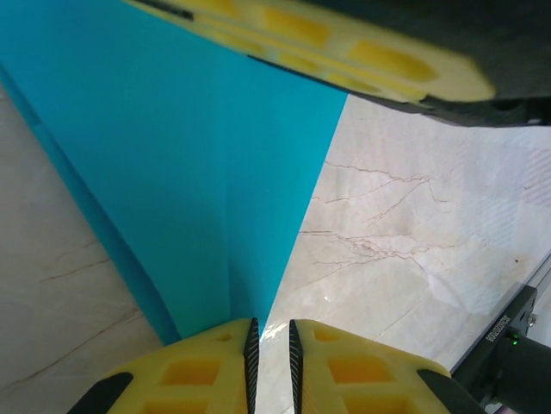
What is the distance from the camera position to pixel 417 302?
7.11 inches

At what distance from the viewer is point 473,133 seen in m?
0.176

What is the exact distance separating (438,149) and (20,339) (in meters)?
0.163

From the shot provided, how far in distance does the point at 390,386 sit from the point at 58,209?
0.222 feet

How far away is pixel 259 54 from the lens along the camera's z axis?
0.216 ft

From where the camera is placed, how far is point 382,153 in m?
0.126

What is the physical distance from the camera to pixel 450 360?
246mm

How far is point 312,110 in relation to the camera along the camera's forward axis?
0.319 ft

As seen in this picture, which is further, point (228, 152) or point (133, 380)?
point (228, 152)

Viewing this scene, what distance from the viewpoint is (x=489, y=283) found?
0.866 feet

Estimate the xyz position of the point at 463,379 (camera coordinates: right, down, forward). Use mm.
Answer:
(147, 130, 255)

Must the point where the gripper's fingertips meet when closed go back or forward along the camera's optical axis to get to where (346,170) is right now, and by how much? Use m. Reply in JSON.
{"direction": "forward", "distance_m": 0.021}

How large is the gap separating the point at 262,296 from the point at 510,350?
288mm

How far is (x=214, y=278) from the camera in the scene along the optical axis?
3.50 inches

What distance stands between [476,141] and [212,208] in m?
0.163

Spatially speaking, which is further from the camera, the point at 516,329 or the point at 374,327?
the point at 516,329

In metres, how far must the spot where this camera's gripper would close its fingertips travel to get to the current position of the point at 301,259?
0.027

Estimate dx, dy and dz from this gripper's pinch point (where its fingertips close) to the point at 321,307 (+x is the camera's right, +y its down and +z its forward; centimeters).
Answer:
(1.8, 0.1, 3.1)

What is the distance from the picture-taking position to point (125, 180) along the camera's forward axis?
6.8cm

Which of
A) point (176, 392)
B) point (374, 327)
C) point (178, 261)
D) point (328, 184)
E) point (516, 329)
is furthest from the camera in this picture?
point (516, 329)

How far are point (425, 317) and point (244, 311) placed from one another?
140 mm

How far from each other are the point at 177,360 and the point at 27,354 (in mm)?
28

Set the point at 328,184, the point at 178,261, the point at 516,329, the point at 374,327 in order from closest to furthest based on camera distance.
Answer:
1. the point at 178,261
2. the point at 328,184
3. the point at 374,327
4. the point at 516,329

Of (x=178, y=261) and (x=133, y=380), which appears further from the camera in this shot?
(x=178, y=261)

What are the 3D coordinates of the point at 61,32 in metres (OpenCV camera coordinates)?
(-0.035, -0.029, 0.056)

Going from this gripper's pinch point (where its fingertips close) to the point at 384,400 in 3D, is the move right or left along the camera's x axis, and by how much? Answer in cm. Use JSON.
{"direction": "right", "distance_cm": 1.9}

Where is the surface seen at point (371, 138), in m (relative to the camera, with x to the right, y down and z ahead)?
(0.036, -0.025, 0.119)
